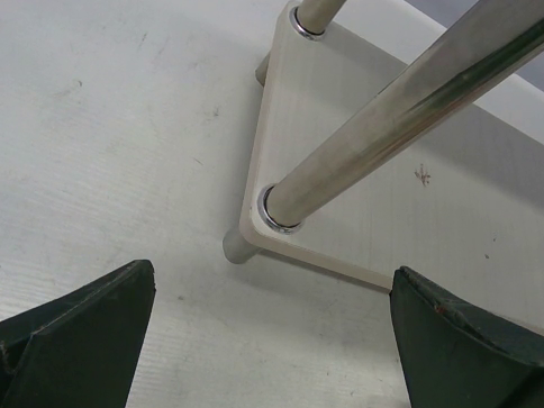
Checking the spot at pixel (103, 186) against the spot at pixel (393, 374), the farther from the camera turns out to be the spot at pixel (393, 374).
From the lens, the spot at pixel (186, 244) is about 288 mm away.
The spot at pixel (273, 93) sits 286 mm from the camera.
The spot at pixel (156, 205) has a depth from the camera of 290 mm.
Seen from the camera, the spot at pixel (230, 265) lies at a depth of 297 mm.
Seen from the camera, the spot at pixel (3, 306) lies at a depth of 229 mm.
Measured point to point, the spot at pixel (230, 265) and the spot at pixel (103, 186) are 95 mm apart.
